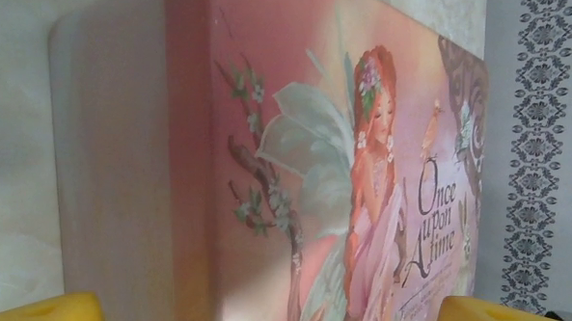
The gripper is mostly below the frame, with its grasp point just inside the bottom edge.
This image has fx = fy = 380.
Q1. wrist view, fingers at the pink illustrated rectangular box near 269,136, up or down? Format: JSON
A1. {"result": "up"}

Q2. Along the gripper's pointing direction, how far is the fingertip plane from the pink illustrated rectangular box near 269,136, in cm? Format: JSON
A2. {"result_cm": 1.2}

